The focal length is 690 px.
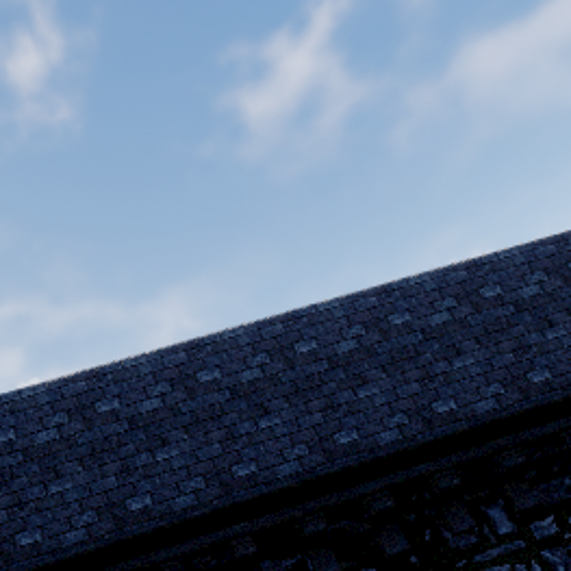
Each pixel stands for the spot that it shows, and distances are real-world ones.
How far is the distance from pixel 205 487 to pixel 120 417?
155 centimetres

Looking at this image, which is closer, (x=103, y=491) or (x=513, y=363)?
(x=103, y=491)

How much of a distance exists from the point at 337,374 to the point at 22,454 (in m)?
4.58

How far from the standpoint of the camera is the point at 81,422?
919cm

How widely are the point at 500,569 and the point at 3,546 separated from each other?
6.72 metres

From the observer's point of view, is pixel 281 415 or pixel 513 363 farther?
pixel 513 363

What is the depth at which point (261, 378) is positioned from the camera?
9.94 metres

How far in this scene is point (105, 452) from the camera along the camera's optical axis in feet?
29.5

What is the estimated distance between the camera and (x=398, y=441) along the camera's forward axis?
9682 millimetres

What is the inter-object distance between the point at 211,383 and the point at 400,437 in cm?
275

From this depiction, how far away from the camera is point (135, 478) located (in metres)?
8.86

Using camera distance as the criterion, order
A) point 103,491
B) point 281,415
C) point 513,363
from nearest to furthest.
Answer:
point 103,491 < point 281,415 < point 513,363

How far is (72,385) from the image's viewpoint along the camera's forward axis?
9480mm

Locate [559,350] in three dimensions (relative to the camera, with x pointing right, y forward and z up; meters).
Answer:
(3.94, 10.83, -1.08)

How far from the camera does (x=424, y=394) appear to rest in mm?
10149

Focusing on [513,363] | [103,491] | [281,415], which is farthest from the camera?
[513,363]

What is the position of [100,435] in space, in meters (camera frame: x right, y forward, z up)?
(-2.54, 9.13, -2.06)

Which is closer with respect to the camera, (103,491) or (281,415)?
(103,491)

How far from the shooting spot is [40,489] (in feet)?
28.2

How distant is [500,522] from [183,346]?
514 cm

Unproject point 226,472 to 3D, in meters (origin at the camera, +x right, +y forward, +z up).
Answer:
(-0.80, 9.09, -2.54)

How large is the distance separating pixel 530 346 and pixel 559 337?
467 mm

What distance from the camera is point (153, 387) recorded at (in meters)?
9.63
